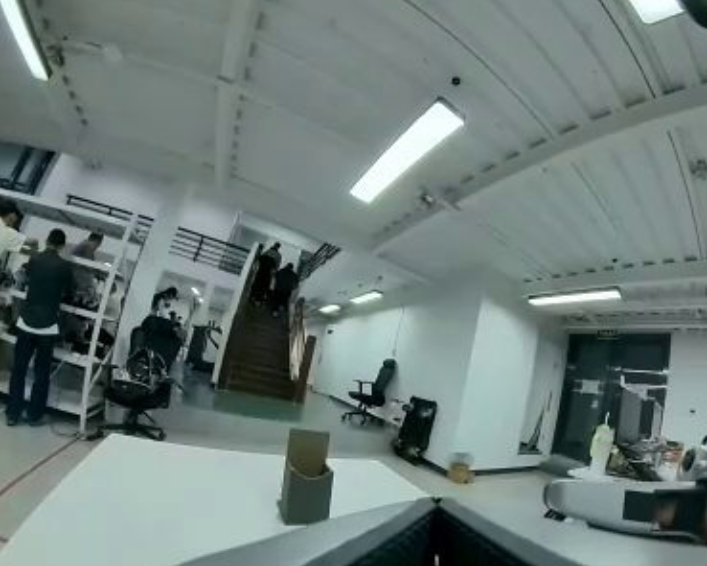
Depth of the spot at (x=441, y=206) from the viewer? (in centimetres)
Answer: That's 266 centimeters.
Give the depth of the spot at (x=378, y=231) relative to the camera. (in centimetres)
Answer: Looks like 367 centimeters.
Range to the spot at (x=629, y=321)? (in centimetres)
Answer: That's 304 centimeters.
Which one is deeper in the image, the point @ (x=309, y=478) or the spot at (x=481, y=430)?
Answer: The farther one is the spot at (x=481, y=430).
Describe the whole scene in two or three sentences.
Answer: This is a tilted, wide-angle view of a large indoor workspace with white walls and long ceiling lights. A white table with a small grey open box stands in the foreground, with people by metal shelves on the left and others on a staircase in the middle. Office chairs are spread around the room, and a cluttered table stands on the right.
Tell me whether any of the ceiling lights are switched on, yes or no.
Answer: Yes, ceiling lights are switched on.
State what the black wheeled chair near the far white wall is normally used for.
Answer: It is normally used for sitting on, such as at a desk.
